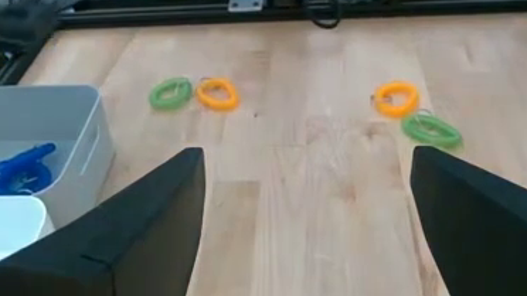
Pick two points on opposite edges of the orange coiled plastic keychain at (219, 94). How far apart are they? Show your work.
True size ≈ 5.1 cm
Edge pixels: (196, 94), (237, 94)
Size in the image = 237 − 196 = 41 px
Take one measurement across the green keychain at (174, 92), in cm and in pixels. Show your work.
True size ≈ 5.3 cm
Edge pixels: (151, 104), (190, 85)
Size in the image = √((190 − 151)² + (104 − 85)²) = 43 px
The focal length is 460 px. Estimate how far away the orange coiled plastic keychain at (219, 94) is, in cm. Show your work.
Distance = focal length × true size / size in the image = 460 × 5.1 / 41 = 57.2 cm
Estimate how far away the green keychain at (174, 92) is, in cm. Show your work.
Distance = focal length × true size / size in the image = 460 × 5.3 / 43 = 56.7 cm
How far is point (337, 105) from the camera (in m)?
0.527
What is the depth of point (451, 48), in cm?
58.3
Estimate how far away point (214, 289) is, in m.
0.380
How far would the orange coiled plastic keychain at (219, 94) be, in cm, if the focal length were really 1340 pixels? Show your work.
Distance = focal length × true size / size in the image = 1340 × 5.1 / 41 = 166.7 cm
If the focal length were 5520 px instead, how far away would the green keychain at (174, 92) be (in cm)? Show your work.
Distance = focal length × true size / size in the image = 5520 × 5.3 / 43 = 680.4 cm
